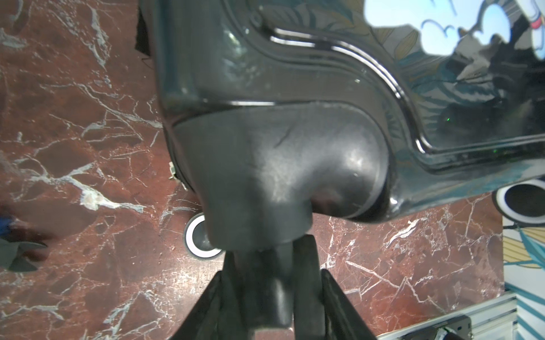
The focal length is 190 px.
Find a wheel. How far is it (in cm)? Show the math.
Location: (199, 247)
Endpoints: (189, 220), (209, 259)
Span in the image = sqrt((209 - 189)^2 + (259 - 220)^2) = 44 px
Real span ≈ 5.6 cm
Depth = focal length * real span / span in the image = 190 * 5.6 / 44 = 24.2 cm
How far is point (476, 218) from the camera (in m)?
0.479
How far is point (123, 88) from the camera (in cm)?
24.0
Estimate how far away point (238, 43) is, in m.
0.060
